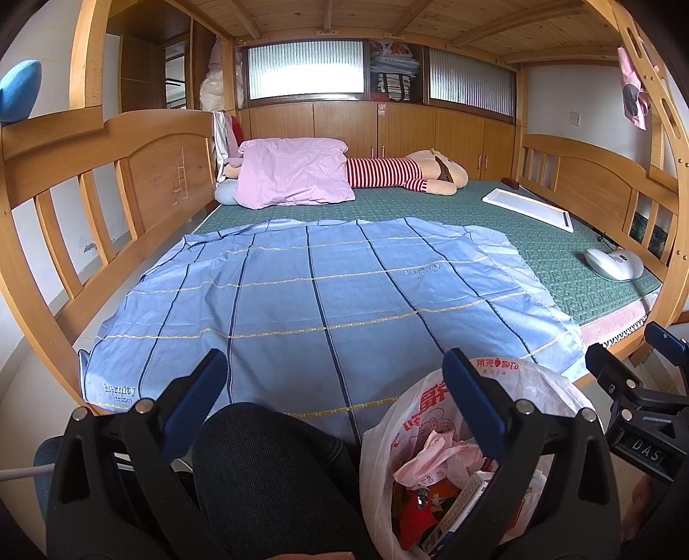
**Question:** If you measured straight from the point at <536, 326> to the point at <294, 465> with a ruler, what would you get?
(A) 83 inches
(B) 170 inches
(C) 19 inches
(D) 40 inches
**Answer:** (C)

**Question:** If you measured straight from the point at <301, 132> to the point at <279, 328> with a ruler, what would you get?
(A) 37 inches
(B) 54 inches
**Answer:** (B)

**Question:** If you measured straight from the point at <212, 255> to the point at <235, 177> with a ruler, what would you get?
(A) 25 inches
(B) 36 inches
**Answer:** (A)

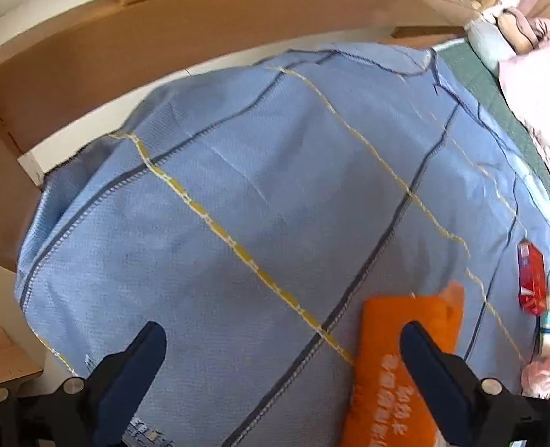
**Question:** If you measured straight from the point at <281, 152> to the point at <462, 334> with a ruler, what would you get?
(A) 9 inches
(B) 36 inches
(C) 18 inches
(D) 69 inches
**Answer:** (A)

**Question:** If you measured straight from the point at <245, 354> to the point at <319, 342> with a ruler, what would you get? Round it.
**Answer:** 2 inches

**Question:** If you measured straight from the point at <358, 376> to the point at <464, 183> with a ruler, what would you get?
(A) 33 inches
(B) 18 inches
(C) 10 inches
**Answer:** (C)

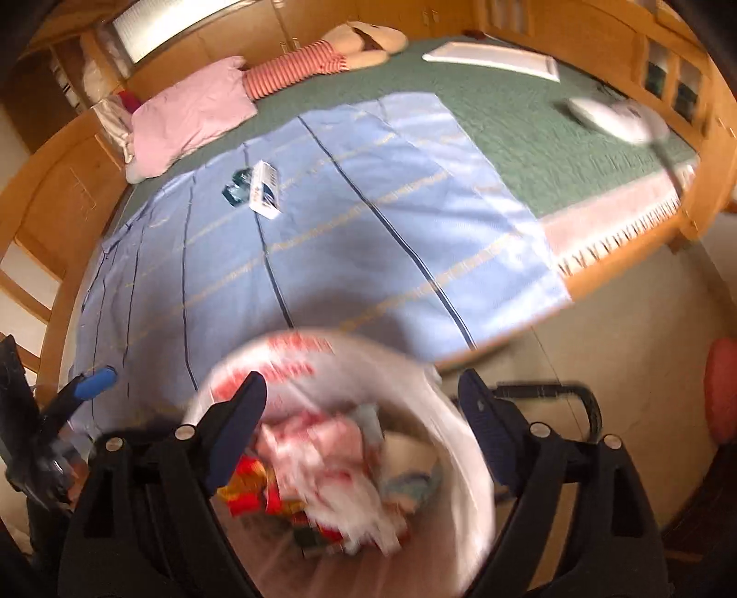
**Question:** If you measured straight from the point at <371, 179> to the point at <339, 520> with a ruler, what would you get?
(A) 18 inches
(B) 138 inches
(C) 35 inches
(D) 70 inches
**Answer:** (A)

**Question:** If you measured straight from the point at <291, 431> to the point at <332, 262> with a ruler, what would you get?
(A) 5 inches
(B) 8 inches
**Answer:** (B)

**Question:** If you measured straight from the point at <301, 153> to the point at <336, 135> with a ruler, what would you get?
(A) 3 inches
(B) 7 inches
**Answer:** (A)

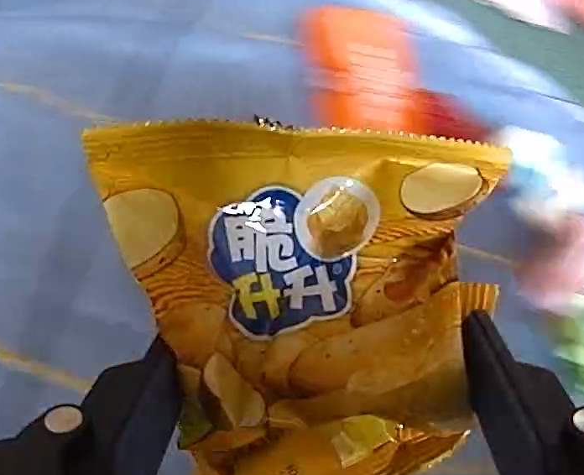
**Question:** If you measured straight from the point at <65, 92> to the point at <152, 376> with a ruler, what would you get?
(A) 7 inches
(B) 11 inches
**Answer:** (B)

**Question:** If you measured straight from the point at <463, 383> to the point at <264, 179> with a ruler, what would you get? Round it.
**Answer:** 2 inches

**Question:** If you measured straight from the point at <308, 451> to the point at <579, 80> with a ruler, what would you get?
(A) 16 inches
(B) 8 inches
(C) 32 inches
(D) 64 inches
**Answer:** (C)

